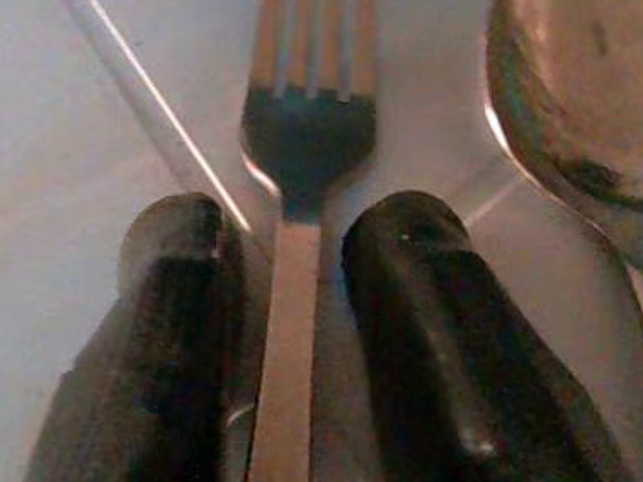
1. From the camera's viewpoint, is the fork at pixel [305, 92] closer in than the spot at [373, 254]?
No.
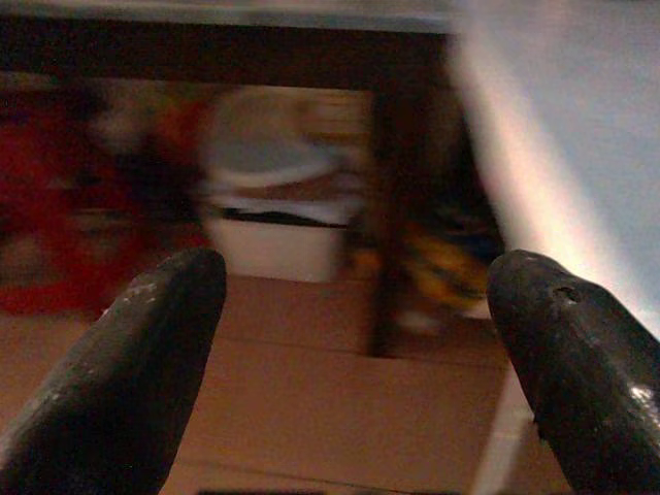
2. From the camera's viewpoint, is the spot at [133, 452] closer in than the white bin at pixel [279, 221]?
Yes.
